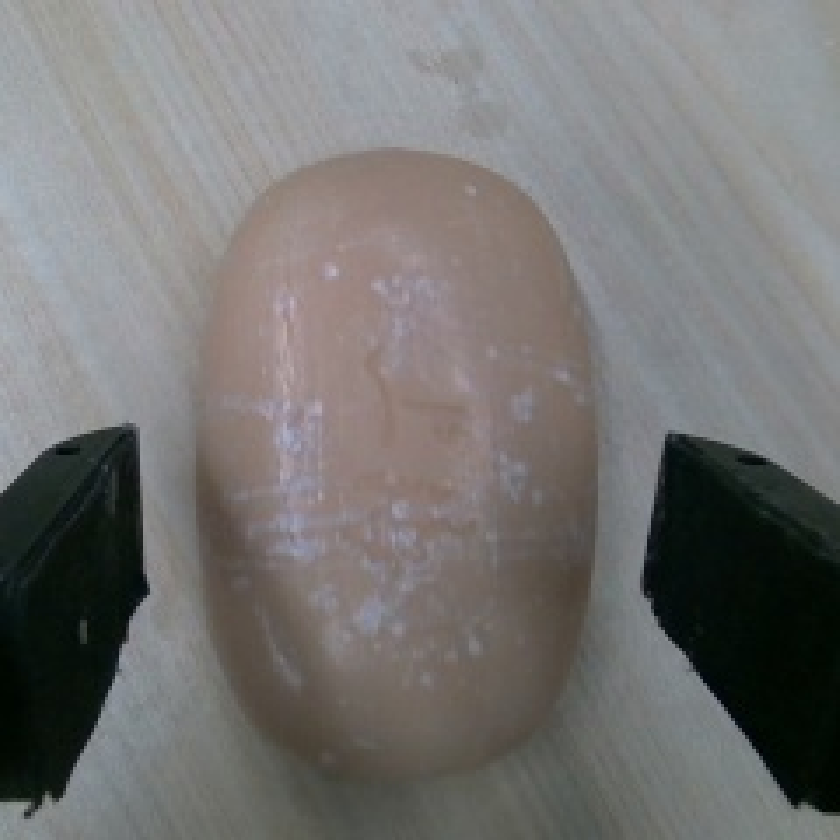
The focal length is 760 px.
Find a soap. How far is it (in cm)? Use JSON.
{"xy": [397, 372], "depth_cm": 10.4}
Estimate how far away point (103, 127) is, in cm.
13.0
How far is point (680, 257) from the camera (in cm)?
13.1
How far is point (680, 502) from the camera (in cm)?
8.9
